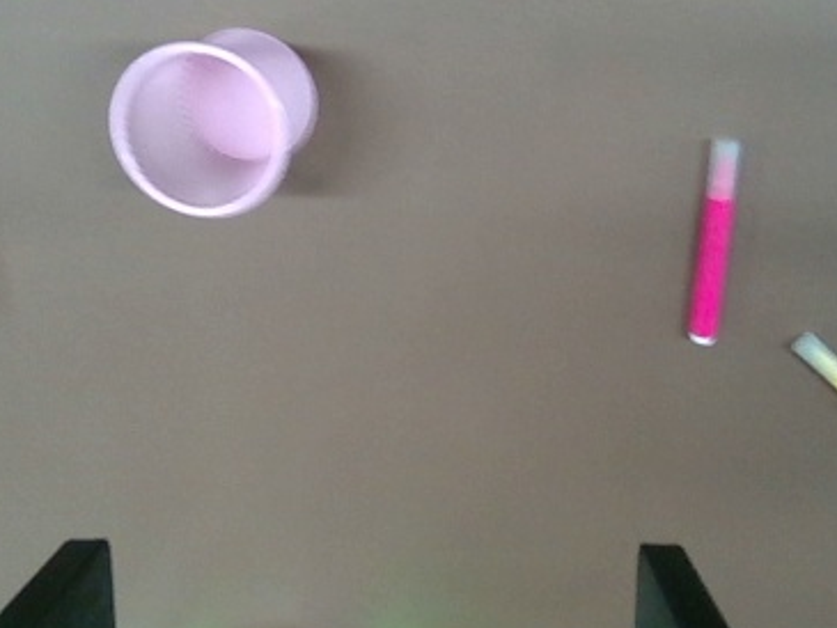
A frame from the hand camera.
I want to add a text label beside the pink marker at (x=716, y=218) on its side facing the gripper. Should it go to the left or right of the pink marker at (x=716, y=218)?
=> Left.
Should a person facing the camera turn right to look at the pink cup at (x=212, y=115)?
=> Yes.
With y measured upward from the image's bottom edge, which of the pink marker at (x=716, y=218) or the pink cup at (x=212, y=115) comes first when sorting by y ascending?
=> The pink marker.
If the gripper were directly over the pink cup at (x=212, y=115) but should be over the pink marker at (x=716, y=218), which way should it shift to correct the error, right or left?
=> Right.
